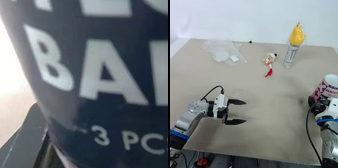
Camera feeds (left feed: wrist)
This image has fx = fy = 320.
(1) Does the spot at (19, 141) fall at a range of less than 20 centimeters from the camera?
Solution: yes
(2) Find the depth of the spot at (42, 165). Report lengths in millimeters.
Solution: 65 millimeters
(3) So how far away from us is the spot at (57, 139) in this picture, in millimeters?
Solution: 58 millimeters
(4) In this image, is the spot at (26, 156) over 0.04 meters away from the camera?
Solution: yes
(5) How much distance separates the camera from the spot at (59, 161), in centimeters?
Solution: 6.7 centimeters
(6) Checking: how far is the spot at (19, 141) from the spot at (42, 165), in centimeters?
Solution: 0.7 centimeters
